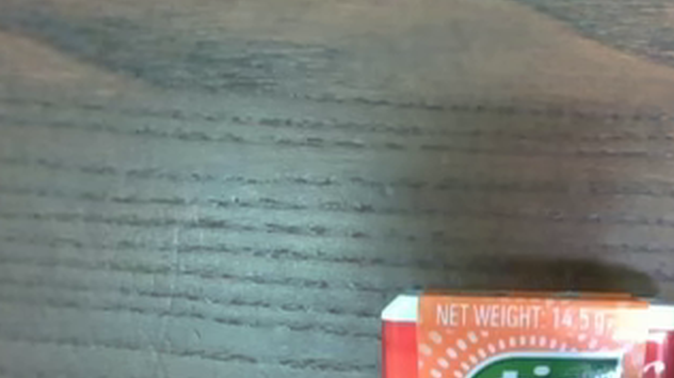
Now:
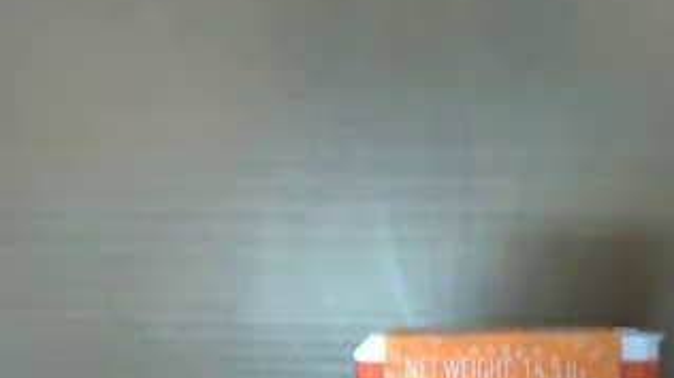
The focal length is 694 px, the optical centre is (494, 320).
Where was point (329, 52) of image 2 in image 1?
out of view
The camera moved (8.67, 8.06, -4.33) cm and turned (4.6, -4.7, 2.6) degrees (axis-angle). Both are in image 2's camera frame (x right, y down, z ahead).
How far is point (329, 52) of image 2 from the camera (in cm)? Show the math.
Match in image 1: out of view, so can't triangulate
Depth by eye ≈ 14.0 cm
